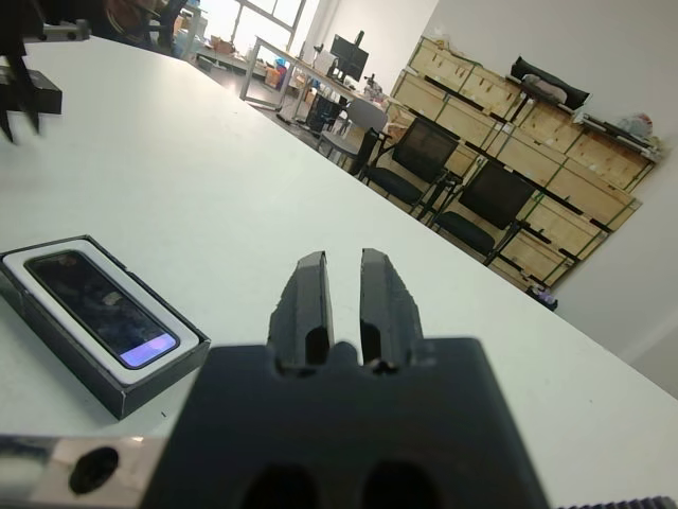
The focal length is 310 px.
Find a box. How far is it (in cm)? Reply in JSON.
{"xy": [159, 384], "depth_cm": 15.6}
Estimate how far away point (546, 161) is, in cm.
228.1
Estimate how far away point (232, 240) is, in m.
0.299
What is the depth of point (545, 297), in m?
2.295
